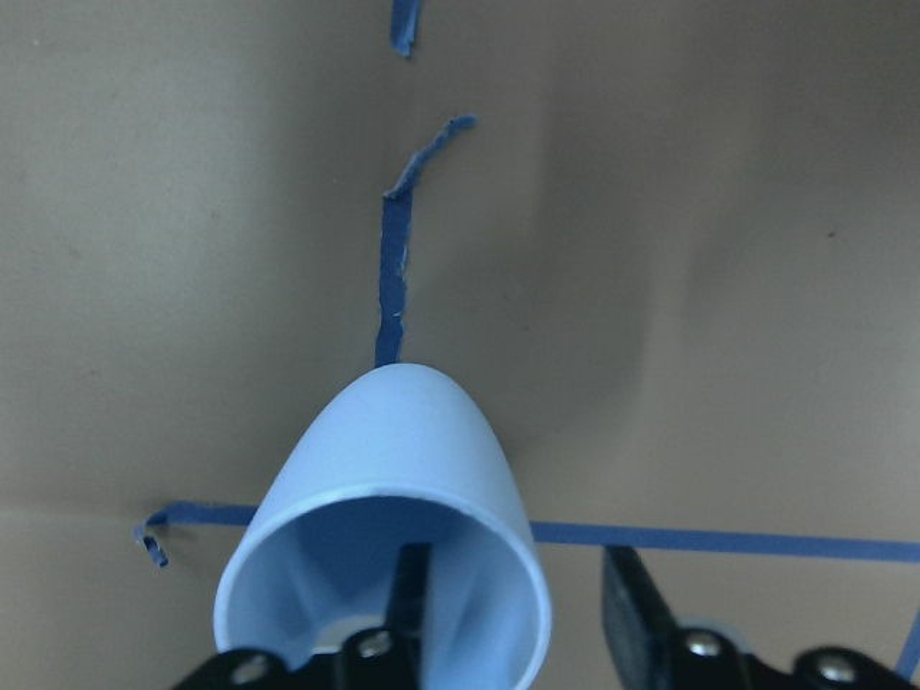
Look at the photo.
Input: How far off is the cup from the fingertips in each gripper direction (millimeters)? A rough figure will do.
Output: left 27 mm, up 30 mm and back 0 mm
